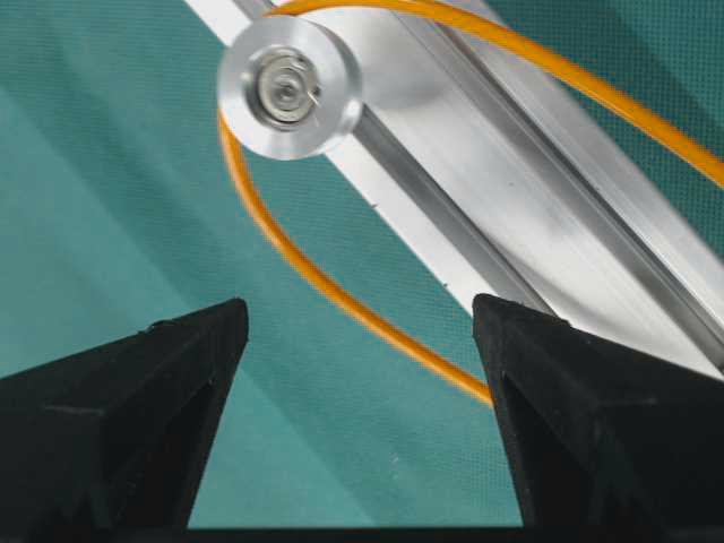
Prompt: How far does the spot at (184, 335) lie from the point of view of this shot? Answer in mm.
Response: Around 115mm

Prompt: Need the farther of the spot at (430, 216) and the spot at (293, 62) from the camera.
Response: The spot at (430, 216)

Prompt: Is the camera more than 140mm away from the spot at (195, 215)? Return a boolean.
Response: True

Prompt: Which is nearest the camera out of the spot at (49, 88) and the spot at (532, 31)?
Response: The spot at (532, 31)

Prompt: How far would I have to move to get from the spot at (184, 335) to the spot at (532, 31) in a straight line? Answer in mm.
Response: Around 142mm

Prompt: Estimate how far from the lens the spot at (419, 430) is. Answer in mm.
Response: Around 247mm

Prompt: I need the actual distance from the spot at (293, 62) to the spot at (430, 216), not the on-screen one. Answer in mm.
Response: Around 59mm

